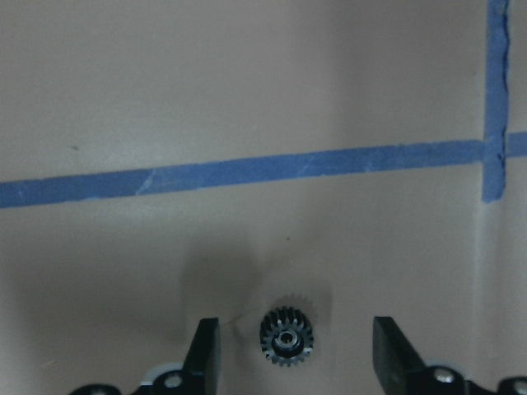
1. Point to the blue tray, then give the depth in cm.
There isn't a blue tray in this view.
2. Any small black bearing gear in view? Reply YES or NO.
YES
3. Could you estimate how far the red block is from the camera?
I don't see a red block.
